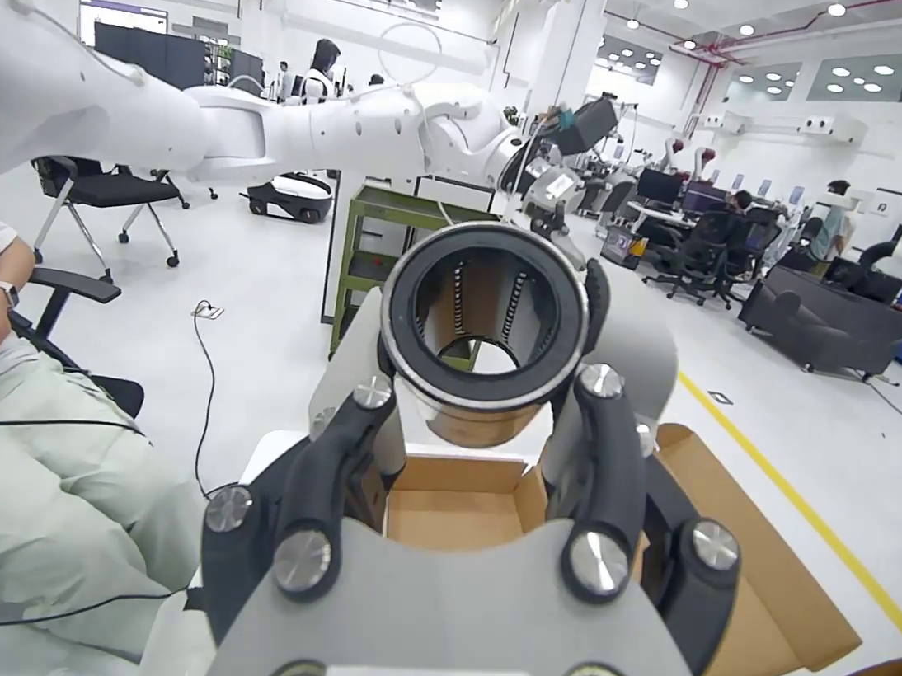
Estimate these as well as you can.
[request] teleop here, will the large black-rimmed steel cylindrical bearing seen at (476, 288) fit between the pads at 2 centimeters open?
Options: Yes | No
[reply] No
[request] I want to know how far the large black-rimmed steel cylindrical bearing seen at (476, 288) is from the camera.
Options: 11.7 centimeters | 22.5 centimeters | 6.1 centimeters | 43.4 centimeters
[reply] 11.7 centimeters
